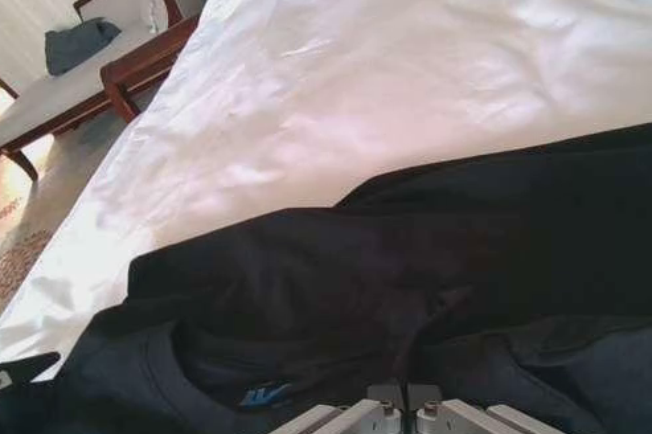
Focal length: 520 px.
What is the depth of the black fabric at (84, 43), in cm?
313.4
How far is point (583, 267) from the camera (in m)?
0.296
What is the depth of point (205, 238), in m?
0.461
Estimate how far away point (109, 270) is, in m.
0.565
